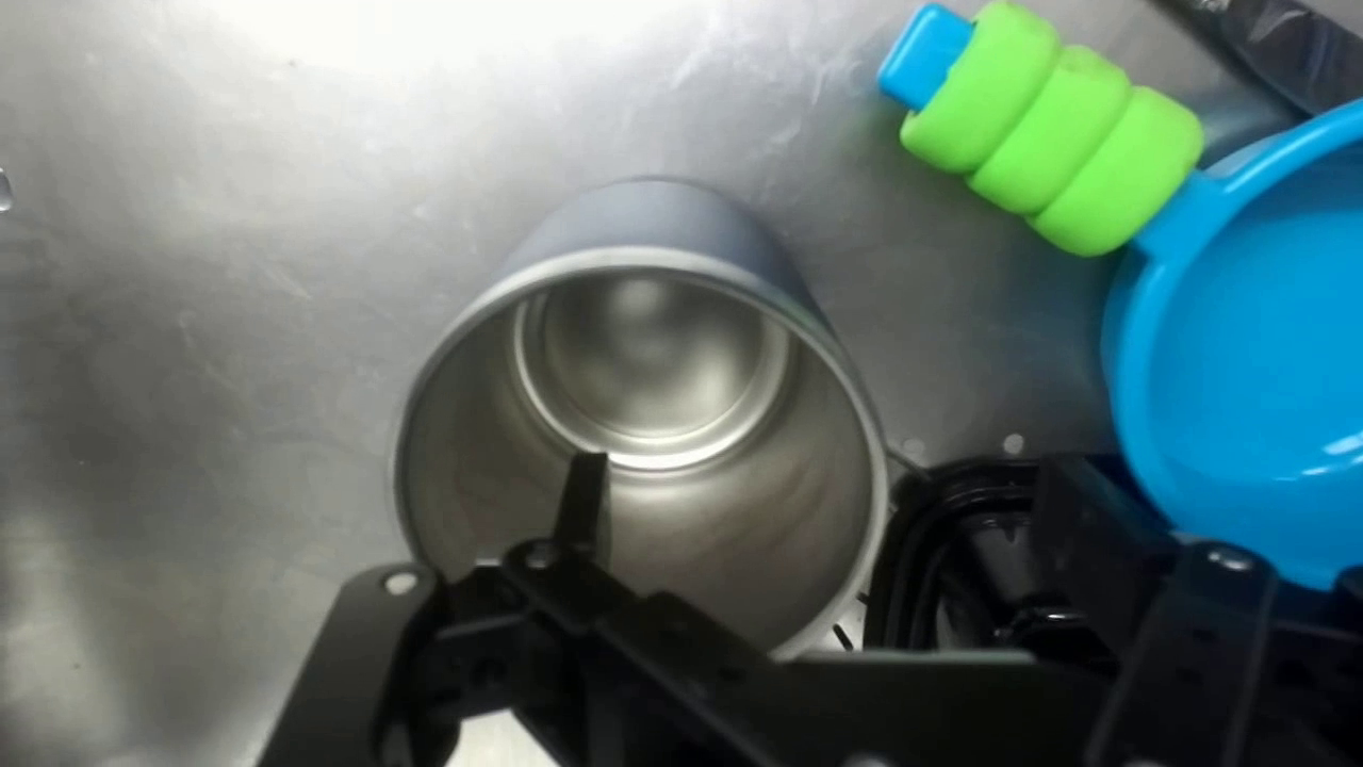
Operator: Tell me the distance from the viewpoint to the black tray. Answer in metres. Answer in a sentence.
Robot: The camera is 0.235 m from the black tray.
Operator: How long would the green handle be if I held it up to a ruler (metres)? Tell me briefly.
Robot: Around 0.053 m, longest side.
